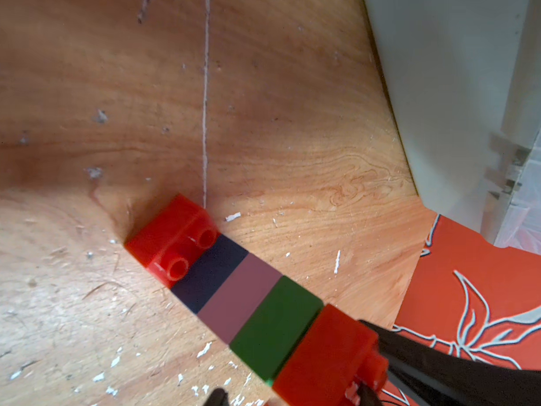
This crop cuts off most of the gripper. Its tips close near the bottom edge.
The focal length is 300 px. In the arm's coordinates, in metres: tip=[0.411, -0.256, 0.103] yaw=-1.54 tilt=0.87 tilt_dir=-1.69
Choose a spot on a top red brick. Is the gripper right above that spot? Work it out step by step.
Top red brick: at (321, 367)
Going straight down, the gripper lands at: (280, 394)
Gap right in the image ≈ 0.011 m
Gap up in the image ≈ 0.010 m
Image right, in the arm's axes = (cos(yaw), sin(yaw)) = (cos(-1.54), sin(-1.54)) = (0.031, -1.000)
Image up, in the arm's axes = (-sin(yaw), cos(yaw)) = (1.000, 0.031)
Move = gap right × image right + gap up × image up = 0.011 × (0.031, -1.000) + 0.010 × (1.000, 0.031) = (0.010, -0.011) m
Target = tip + move = (0.411, -0.256) + (0.010, -0.011) = (0.421, -0.267) m
Distance to move = √(0.010² + (-0.011)²) = 0.015 m
Lined up (within 0.02 m)? 0.015 < 0.02, so yes
